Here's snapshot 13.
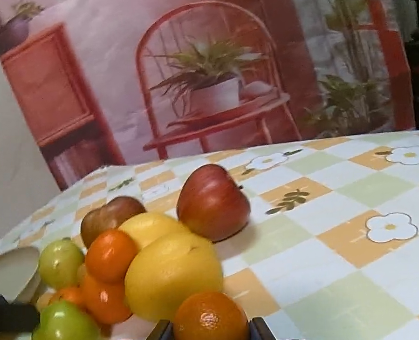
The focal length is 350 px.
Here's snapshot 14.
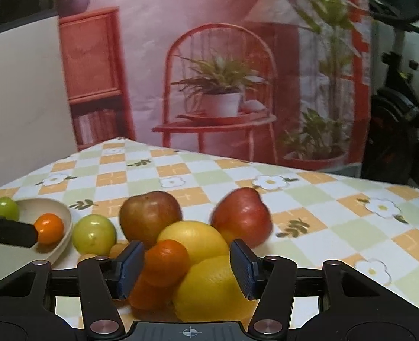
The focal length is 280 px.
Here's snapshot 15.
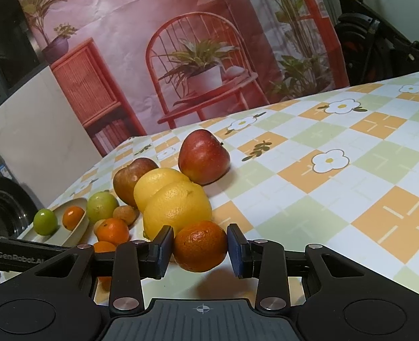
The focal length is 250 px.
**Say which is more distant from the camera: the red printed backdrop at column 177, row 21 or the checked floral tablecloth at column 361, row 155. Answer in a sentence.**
My answer is the red printed backdrop.

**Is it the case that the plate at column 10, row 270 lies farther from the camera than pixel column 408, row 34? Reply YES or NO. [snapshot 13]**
NO

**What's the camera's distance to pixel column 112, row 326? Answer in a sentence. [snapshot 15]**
The camera is 4.7 centimetres from pixel column 112, row 326.

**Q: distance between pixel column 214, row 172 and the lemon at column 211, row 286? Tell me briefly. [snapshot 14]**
Close to 31.4 centimetres.

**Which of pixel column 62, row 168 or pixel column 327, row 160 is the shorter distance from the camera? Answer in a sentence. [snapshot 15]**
Pixel column 327, row 160 is nearer the lens.

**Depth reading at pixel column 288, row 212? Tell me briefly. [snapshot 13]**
Estimated at 30.1 centimetres.

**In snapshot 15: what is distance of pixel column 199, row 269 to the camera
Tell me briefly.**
Depth: 13.1 centimetres.

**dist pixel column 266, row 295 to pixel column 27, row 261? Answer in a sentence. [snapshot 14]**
My estimate is 29.2 centimetres.

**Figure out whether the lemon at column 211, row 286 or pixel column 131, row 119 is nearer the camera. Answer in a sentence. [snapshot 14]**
The closer one is the lemon at column 211, row 286.

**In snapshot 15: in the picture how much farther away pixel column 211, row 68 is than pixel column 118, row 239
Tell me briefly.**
70.1 centimetres, approximately.

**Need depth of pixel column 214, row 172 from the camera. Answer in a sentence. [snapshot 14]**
That's 47.8 centimetres.

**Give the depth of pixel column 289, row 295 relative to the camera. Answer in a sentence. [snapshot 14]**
It's about 7.1 centimetres away.

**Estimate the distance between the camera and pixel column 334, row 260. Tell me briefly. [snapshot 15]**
7.9 centimetres, roughly.

